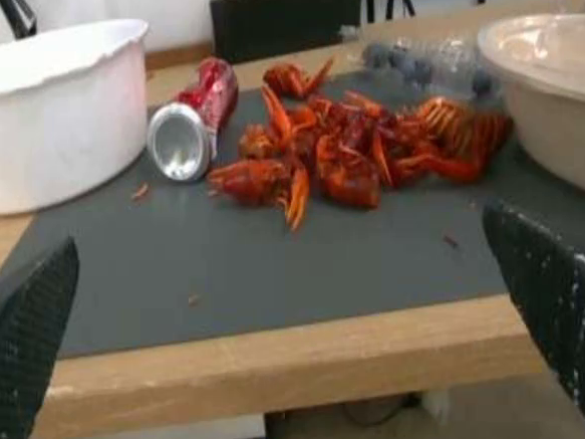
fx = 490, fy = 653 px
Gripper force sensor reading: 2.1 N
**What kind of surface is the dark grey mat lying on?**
The mat is lying on a light wooden tabletop.

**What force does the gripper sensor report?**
2.1 N

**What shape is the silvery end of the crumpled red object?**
The silvery end is round, like a disc.

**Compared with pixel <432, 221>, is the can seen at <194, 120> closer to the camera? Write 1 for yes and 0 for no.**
0

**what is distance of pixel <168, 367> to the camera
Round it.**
26 cm

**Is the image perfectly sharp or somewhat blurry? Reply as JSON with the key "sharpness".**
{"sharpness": "somewhat blurry"}

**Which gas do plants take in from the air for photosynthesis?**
Plants take in carbon dioxide for photosynthesis.

